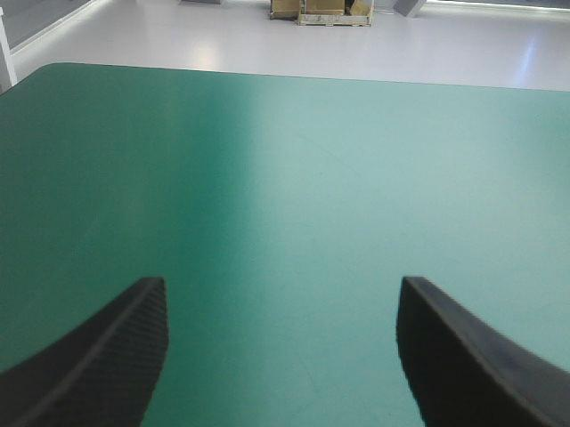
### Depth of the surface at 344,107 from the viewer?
Looks like 58.7 cm.

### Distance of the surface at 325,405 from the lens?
Roughly 21.9 cm from the viewpoint.

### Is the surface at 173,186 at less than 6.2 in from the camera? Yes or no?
No

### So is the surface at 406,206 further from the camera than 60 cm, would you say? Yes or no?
No

